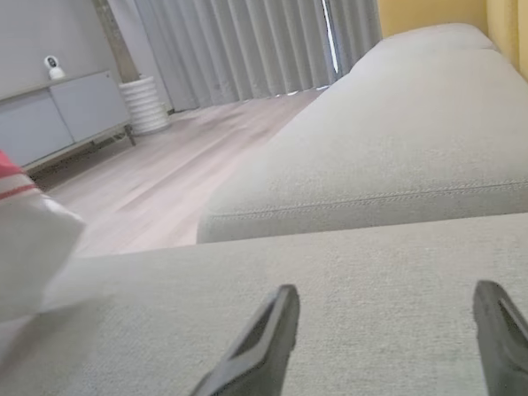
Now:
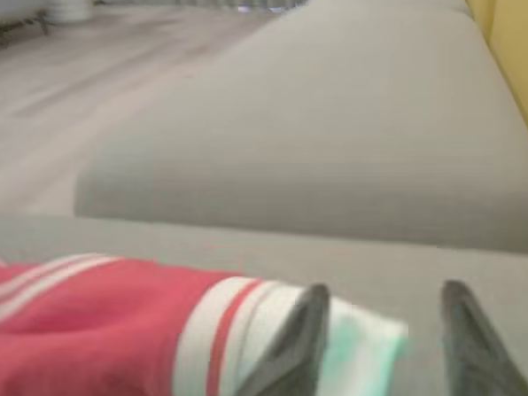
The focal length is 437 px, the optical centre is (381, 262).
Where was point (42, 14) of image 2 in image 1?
[128, 129]
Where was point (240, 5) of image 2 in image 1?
[290, 91]
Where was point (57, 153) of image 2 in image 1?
[159, 233]
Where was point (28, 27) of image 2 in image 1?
[118, 141]
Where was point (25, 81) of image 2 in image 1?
[123, 183]
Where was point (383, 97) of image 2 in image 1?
[428, 120]
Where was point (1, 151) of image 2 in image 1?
[114, 239]
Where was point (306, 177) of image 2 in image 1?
[376, 189]
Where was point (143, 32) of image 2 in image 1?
[212, 128]
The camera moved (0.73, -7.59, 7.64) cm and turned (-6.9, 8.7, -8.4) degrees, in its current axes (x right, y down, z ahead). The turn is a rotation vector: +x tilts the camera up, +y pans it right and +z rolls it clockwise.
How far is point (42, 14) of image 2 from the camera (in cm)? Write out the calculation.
In image 1: (128, 129)
Lens distortion: too large to triangulate
Depth ~ 249.7 cm
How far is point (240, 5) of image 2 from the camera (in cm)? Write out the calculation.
In image 1: (290, 91)
Lens distortion: small
Without the rotation = (290, 91) rotated by (6.9, -8.7, 8.4) degrees = (244, 0)
Disparity in y = 0 - 5 = -5 px, too small to triangulate
Depth ~ 325.4 cm
